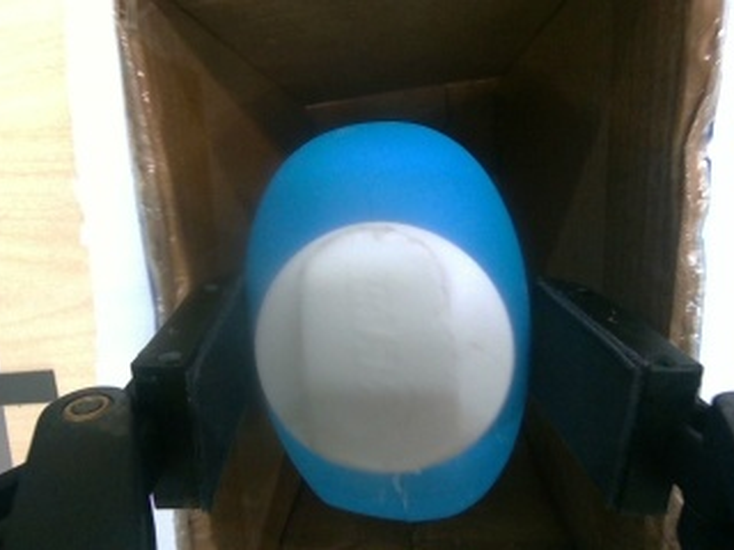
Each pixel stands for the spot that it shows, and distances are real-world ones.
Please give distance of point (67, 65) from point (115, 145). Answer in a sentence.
That's roughly 0.059 m.

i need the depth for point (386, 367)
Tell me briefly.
Approximately 0.075 m.

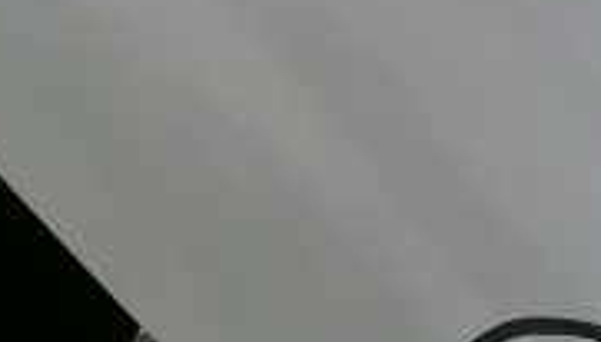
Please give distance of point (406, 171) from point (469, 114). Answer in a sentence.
That's roughly 0.034 m.

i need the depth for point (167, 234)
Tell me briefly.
Approximately 0.301 m.

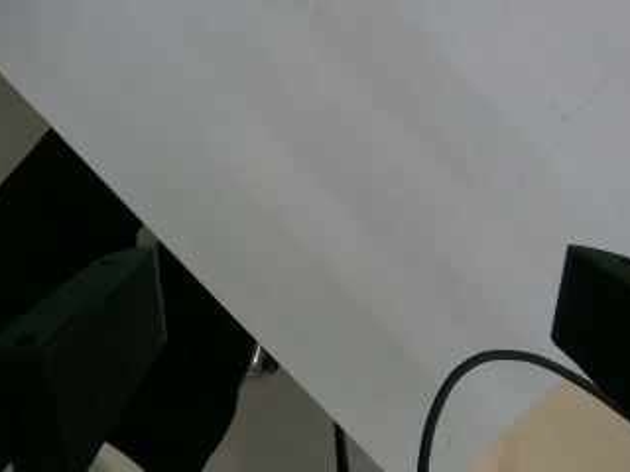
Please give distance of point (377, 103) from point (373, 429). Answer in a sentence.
That's roughly 0.242 m.

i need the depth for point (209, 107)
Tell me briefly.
Approximately 0.325 m.

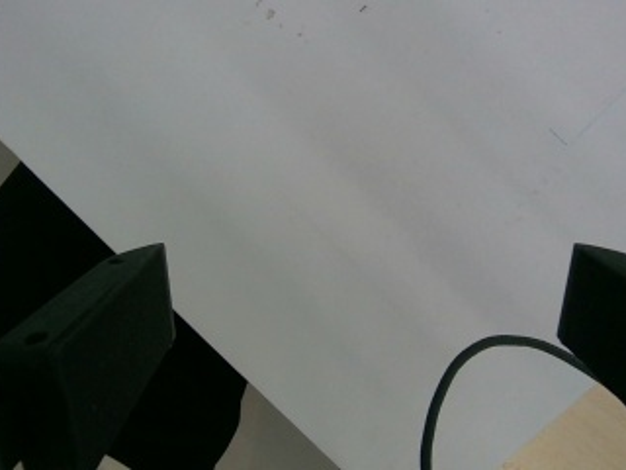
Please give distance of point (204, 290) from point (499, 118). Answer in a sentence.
That's roughly 0.242 m.

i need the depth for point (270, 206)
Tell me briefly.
Approximately 0.306 m.

